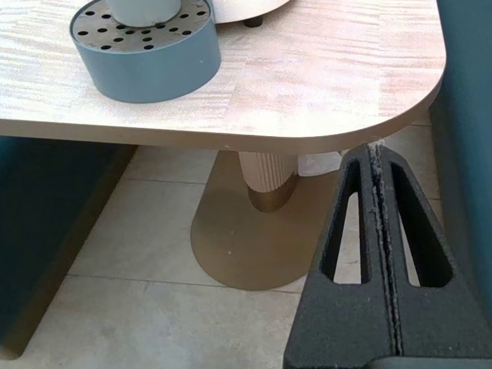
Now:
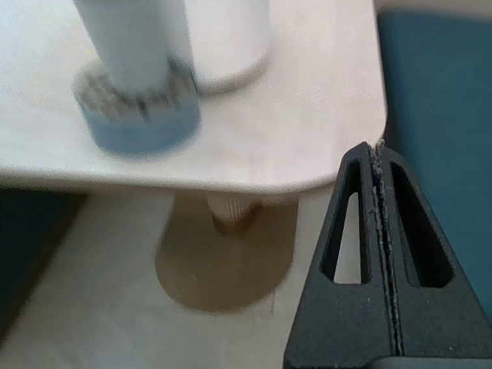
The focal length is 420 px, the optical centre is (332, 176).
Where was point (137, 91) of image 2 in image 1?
[144, 26]
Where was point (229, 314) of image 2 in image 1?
[267, 292]
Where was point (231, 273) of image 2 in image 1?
[269, 249]
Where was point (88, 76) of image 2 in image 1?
[90, 11]
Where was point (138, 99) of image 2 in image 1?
[145, 36]
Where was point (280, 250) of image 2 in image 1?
[319, 226]
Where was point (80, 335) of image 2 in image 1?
[118, 310]
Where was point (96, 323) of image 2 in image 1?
[133, 298]
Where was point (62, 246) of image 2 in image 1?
[100, 220]
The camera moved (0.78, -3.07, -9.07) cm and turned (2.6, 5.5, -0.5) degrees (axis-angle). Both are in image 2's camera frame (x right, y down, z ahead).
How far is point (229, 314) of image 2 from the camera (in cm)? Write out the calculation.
In image 1: (267, 292)
Lens distortion: small
Corrected for the turn = (267, 292) rotated by (-2.6, -5.5, 0.5) degrees = (223, 315)
Disparity in x = 223 - 229 = -6 px, too small to triangulate
Estimated depth ≈ 110.4 cm
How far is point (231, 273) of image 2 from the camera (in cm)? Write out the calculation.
In image 1: (269, 249)
Lens distortion: small
Corrected for the turn = (269, 249) rotated by (-2.6, -5.5, 0.5) degrees = (226, 270)
Disparity in x = 226 - 231 = -5 px, too small to triangulate
Estimated depth ≈ 118.4 cm
